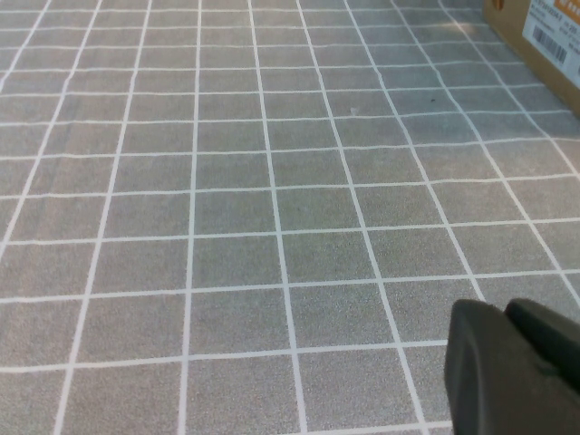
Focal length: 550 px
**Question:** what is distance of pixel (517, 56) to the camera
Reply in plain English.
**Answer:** That's 47.5 cm.

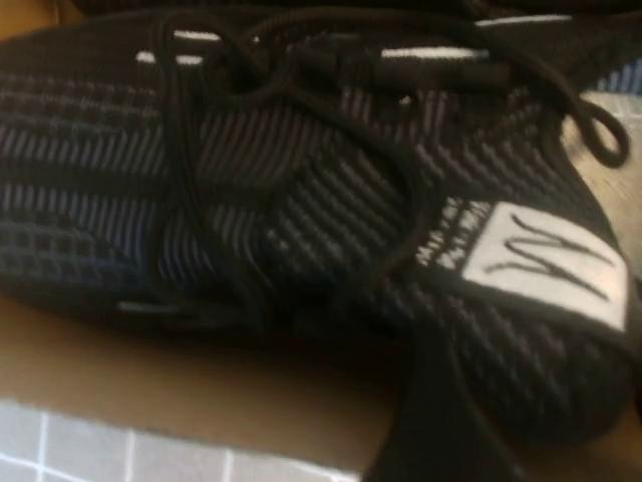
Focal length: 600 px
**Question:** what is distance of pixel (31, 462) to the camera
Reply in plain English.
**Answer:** That's 29.8 cm.

